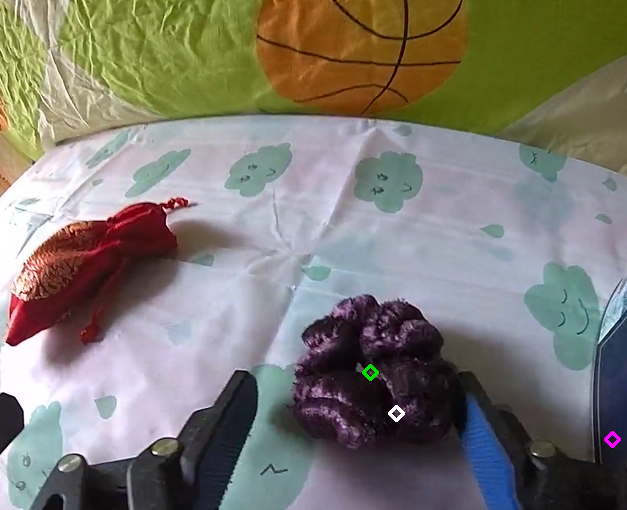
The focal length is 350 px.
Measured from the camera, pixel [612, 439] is 78 millimetres away.
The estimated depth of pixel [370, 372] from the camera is 104 millimetres.
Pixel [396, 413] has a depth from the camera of 91 millimetres.
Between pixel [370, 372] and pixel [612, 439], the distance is 96 millimetres.
